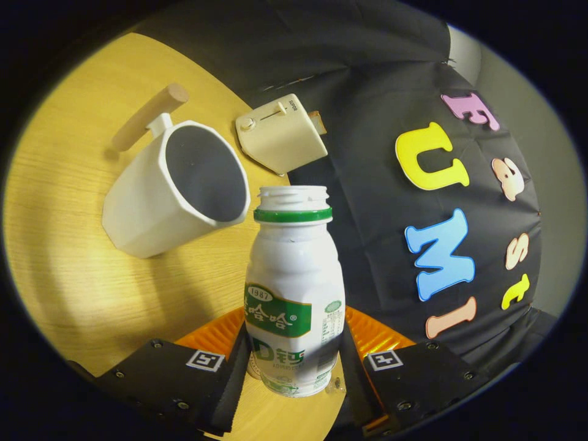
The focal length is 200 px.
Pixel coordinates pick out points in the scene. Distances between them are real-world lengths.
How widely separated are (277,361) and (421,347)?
0.079 metres

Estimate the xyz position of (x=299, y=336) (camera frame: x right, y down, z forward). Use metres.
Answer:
(0.002, 0.065, 0.083)

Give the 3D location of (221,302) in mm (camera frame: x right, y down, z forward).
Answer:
(-84, 107, 203)

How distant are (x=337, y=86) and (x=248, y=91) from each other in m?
0.456

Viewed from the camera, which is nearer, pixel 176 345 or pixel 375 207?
pixel 176 345

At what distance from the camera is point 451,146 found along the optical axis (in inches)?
24.53

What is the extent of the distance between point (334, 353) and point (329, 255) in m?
0.078

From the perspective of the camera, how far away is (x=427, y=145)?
657mm

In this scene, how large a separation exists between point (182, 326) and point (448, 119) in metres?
1.181

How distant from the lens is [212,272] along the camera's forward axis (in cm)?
21.4

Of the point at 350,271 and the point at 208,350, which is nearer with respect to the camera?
the point at 208,350

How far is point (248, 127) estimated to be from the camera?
1.251 feet

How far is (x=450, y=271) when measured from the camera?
1.974ft

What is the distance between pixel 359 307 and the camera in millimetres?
693

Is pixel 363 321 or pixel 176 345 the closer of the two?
pixel 176 345

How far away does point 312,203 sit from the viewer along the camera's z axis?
91 millimetres

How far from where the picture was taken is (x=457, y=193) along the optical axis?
2.007 ft

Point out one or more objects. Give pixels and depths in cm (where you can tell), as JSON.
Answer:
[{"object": "cream toaster", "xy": [280, 131], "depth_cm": 37.0}, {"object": "white bottle", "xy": [293, 288], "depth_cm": 8.3}, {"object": "white cup", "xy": [170, 193], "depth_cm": 8.6}, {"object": "wooden table", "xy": [72, 257]}]
